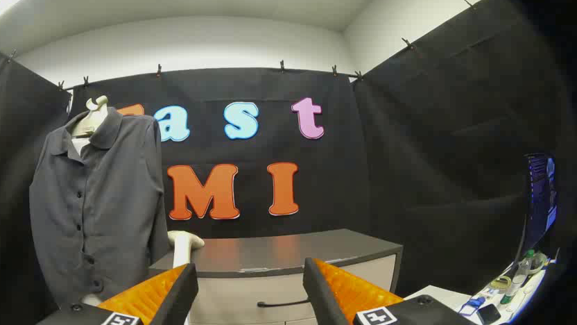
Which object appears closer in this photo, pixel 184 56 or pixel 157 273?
pixel 157 273

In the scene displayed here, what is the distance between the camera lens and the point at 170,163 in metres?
1.093

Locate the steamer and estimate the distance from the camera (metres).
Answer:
[184,240], 0.485 metres

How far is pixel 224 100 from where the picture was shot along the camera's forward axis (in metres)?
1.261

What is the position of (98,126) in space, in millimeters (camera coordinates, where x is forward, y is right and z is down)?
(463, -519, -128)

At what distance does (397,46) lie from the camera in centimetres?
158.2

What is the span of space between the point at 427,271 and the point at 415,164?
0.672m

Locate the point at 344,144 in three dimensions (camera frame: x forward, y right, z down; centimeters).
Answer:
(139.5, 35.3, -12.8)

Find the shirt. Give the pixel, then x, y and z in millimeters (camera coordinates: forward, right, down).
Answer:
[99,206], at (404, -457, 121)

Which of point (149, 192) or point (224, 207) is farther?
point (224, 207)

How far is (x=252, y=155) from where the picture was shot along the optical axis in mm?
1223

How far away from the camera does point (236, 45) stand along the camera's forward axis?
1.887 m

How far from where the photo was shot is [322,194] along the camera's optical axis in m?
1.281

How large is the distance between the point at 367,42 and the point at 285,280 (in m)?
2.455

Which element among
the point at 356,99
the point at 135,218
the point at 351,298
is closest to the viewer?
the point at 351,298

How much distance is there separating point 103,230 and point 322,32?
2854 mm

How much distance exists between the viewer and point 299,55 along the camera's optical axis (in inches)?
80.52

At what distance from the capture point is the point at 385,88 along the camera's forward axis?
1294mm

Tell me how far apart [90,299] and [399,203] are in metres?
1.476
